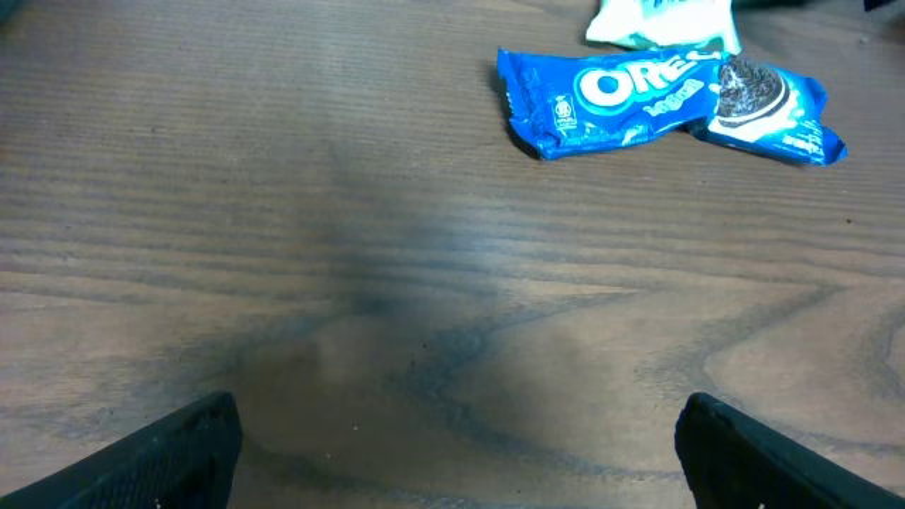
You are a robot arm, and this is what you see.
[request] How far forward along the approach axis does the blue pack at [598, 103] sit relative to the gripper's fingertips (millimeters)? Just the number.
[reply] 156
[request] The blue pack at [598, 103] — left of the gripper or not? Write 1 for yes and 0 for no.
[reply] 0
